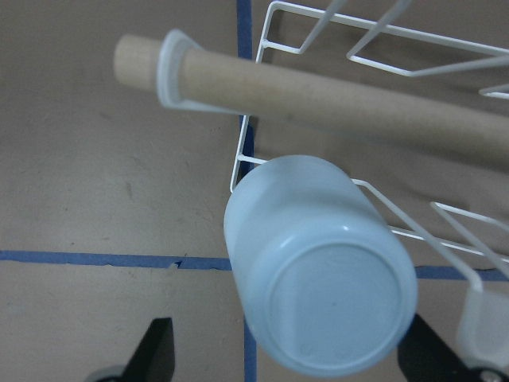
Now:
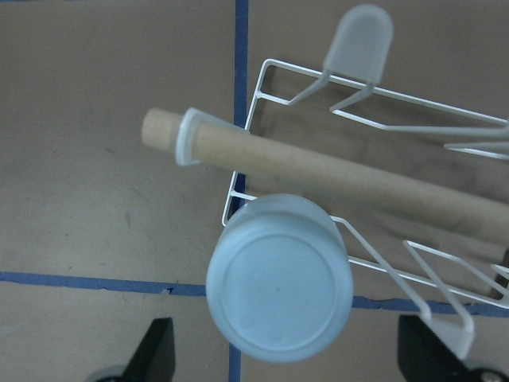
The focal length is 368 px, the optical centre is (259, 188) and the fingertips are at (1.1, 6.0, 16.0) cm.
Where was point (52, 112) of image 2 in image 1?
[40, 76]
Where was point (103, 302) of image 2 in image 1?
[109, 279]
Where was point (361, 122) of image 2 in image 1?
[382, 69]
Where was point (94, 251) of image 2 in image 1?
[96, 226]
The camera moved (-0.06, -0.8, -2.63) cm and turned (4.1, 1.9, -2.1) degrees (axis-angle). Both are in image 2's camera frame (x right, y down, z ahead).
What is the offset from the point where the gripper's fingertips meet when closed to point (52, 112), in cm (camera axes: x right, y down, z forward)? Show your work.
Match in image 1: (40, 76)
Lens distortion: small
Without the rotation = (40, 76) rotated by (-4.1, -1.9, 2.1) degrees = (32, 94)
Parallax in x = 32 - 52 = -20 px
Pixels from centre = 32 - 259 = -227 px
Depth = (focal length * move right - pixels from centre * move ahead) / parallax = (368 * (-0.06) - (-227) * (-2.63)) / (-20) = (-22.08 - 597.01) / (-20) = -619.09 / (-20) = 31.0 cm
Right of the camera = (x - centre x) * depth / focal length = (52 - 259) * 31.0 / 368 = -17.4 cm
Down from the camera = (y - centre y) * depth / focal length = (112 - 188) * 31.0 / 368 = -6.4 cm
From the fingertips = (right, down, depth) - fingertips = (-17.4, -6.4, 31.0) - (1.1, 6.0, 16.0) = (-18.5, -12.4, 15.0) cm
Would the fingertips close on that exact spot? no
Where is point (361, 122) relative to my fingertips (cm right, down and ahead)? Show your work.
Match in image 1: (382, 69)
Lens distortion: small
Without the rotation = (382, 69) rotated by (-4.1, -1.9, 2.1) degrees = (370, 103)
Parallax in y = 103 - 122 = -19 px
Pixels from centre = 103 - 188 = -85 px
Depth = (focal length * move down - pixels from centre * move ahead) / parallax = (368 * (-0.8) - (-85) * (-2.63)) / (-19) = (-294.4 - 223.55) / (-19) = -517.95 / (-19) = 27.3 cm
Right of the camera = (x - centre x) * depth / focal length = (361 - 259) * 27.3 / 368 = 7.6 cm
Down from the camera = (y - centre y) * depth / focal length = (122 - 188) * 27.3 / 368 = -4.9 cm
From the fingertips = (right, down, depth) - fingertips = (7.6, -4.9, 27.3) - (1.1, 6.0, 16.0) = (6.5, -10.9, 11.3) cm
Would the fingertips close on that exact spot? no
